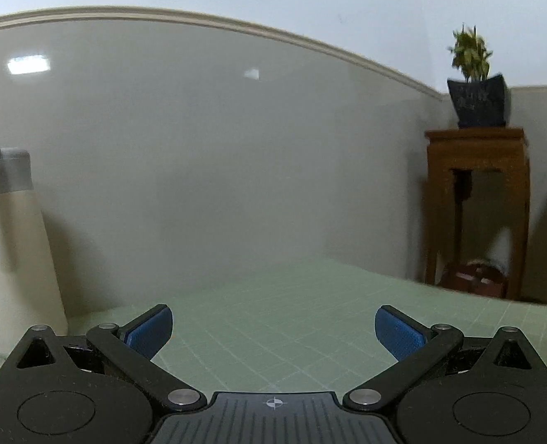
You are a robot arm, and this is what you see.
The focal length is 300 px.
Please report the distance between the lens and point [27, 192]. About 29.4 cm.
Point [61, 20] further away than point [21, 290]? Yes.
Point to a wooden stand, then give the depth in cm. [476, 151], 72.9 cm
potted plant visible? Yes.
